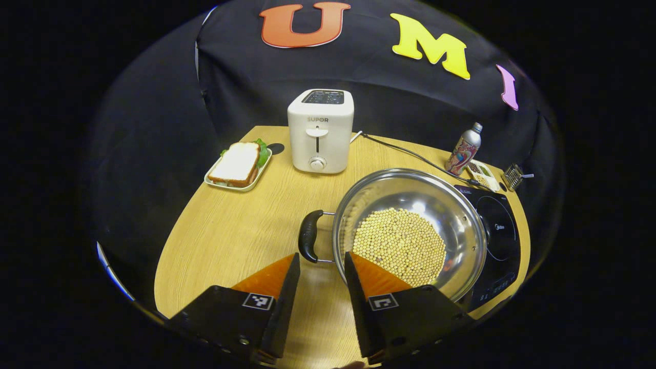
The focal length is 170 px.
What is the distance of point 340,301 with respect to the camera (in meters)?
0.179

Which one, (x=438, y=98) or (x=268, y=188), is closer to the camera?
(x=268, y=188)

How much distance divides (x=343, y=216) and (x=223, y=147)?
0.703m

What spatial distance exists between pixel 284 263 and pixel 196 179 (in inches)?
26.67

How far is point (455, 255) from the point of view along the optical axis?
0.671ft

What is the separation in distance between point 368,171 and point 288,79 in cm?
46.4

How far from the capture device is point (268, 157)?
36.6 cm

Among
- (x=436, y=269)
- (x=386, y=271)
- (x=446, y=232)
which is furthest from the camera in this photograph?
(x=446, y=232)

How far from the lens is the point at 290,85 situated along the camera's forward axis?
47.1 cm

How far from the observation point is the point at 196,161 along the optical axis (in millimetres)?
509

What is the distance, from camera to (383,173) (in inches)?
9.93

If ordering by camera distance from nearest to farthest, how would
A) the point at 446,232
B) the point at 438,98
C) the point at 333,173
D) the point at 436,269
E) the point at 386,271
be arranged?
the point at 386,271 < the point at 436,269 < the point at 446,232 < the point at 333,173 < the point at 438,98

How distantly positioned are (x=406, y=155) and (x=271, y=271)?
464mm

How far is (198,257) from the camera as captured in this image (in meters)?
0.196

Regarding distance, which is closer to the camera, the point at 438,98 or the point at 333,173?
the point at 333,173

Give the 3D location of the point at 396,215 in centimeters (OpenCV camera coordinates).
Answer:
(12.9, 5.9, 28.1)

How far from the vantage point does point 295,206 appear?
293 mm

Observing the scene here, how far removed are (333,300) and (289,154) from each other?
367 millimetres

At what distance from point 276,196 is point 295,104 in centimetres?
20.5

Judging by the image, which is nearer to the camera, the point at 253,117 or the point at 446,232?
the point at 446,232

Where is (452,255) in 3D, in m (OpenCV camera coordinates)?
(0.228, 0.142, 0.209)

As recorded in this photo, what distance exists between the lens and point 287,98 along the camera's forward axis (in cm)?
50.9

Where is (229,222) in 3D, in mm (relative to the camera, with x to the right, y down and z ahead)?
(-180, 72, 256)
